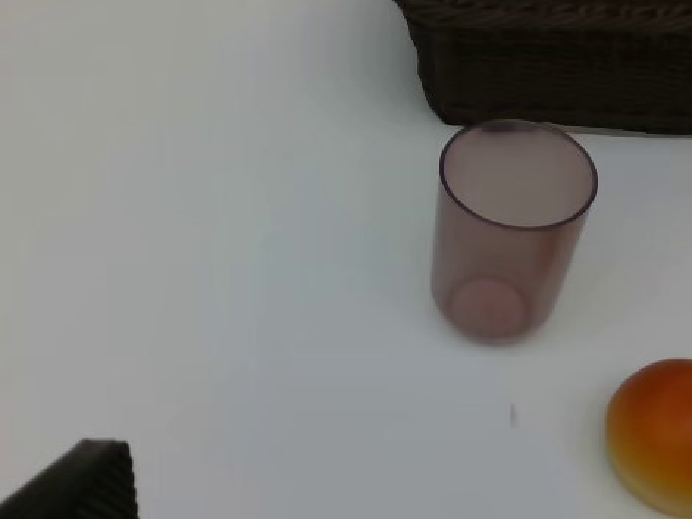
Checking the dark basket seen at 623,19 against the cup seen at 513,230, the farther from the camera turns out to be the dark basket.
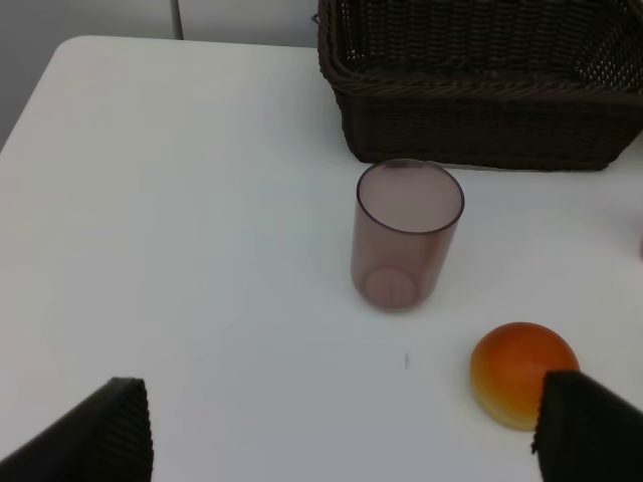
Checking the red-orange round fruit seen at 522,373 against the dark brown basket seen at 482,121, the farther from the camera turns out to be the dark brown basket.
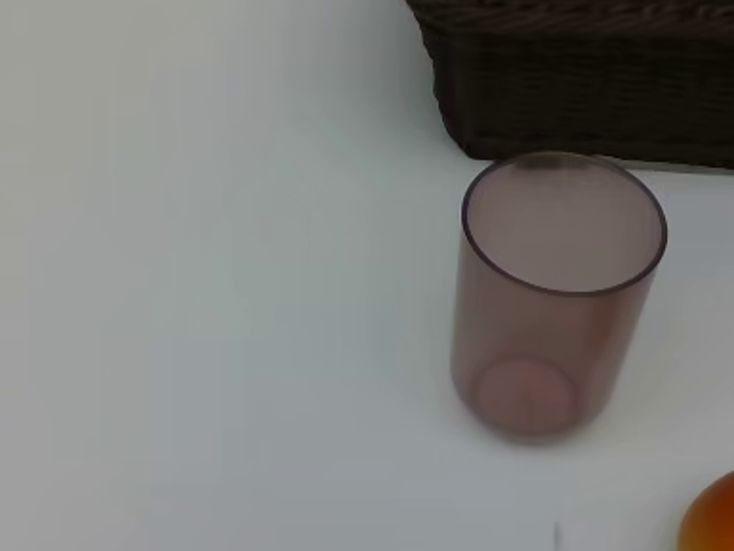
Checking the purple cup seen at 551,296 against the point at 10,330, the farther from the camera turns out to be the point at 10,330.
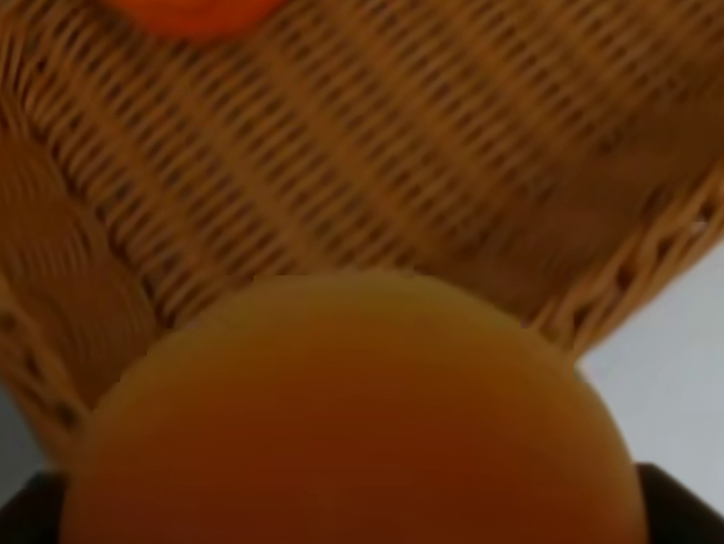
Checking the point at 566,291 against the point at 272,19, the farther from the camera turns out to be the point at 272,19.
